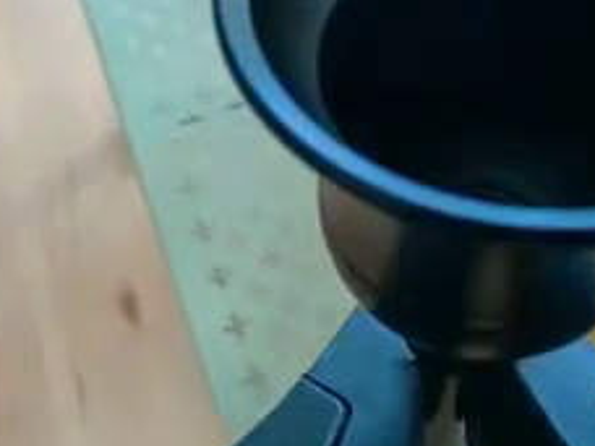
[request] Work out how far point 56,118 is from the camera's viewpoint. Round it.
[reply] ~45 cm
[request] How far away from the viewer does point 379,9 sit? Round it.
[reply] ~9 cm
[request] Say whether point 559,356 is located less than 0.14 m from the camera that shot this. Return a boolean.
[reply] true
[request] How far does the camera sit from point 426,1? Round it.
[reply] ~9 cm
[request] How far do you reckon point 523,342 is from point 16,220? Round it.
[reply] ~38 cm
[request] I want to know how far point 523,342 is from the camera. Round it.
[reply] ~8 cm
